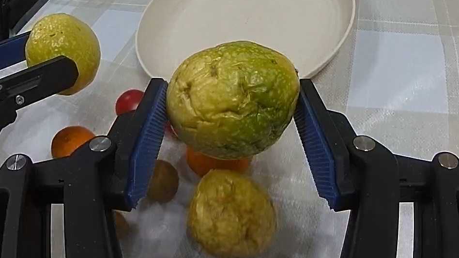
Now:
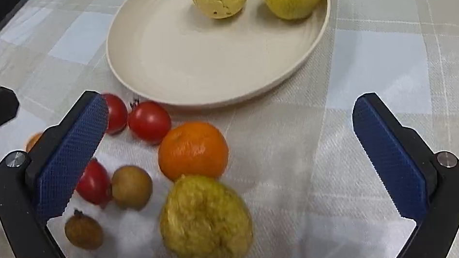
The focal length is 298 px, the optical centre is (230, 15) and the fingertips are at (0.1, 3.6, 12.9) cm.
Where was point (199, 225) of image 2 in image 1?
[227, 216]
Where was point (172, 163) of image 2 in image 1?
[199, 157]
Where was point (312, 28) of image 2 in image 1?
[336, 29]
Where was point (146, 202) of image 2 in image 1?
[173, 195]
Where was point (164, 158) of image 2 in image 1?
[192, 152]
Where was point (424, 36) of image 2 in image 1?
[442, 38]
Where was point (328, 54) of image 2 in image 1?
[350, 54]
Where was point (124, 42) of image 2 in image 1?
[152, 39]
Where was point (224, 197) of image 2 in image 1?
[251, 189]
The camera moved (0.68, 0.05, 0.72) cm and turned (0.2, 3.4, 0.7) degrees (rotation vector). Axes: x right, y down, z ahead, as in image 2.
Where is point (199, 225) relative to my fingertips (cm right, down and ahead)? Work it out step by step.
Match in image 1: (227, 216)
Lens distortion: too large to triangulate
Estimated depth ≈ 10.6 cm
Right of the camera ≈ -1.4 cm
Down from the camera ≈ 9.2 cm
From the fingertips = (right, down, depth) − fingertips = (-1.4, 9.2, 10.6) − (0.1, 3.6, 12.9) = (-1.5, 5.6, -2.3) cm
Between the fingers? no
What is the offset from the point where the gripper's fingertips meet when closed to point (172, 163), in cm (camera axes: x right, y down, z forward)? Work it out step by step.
Match in image 1: (199, 157)
Lens distortion: too large to triangulate
Estimated depth ≈ 14.7 cm
Right of the camera ≈ -3.2 cm
Down from the camera ≈ 8.1 cm
From the fingertips = (right, down, depth) − fingertips = (-3.2, 8.1, 14.7) − (0.1, 3.6, 12.9) = (-3.3, 4.5, 1.8) cm
Between the fingers? no
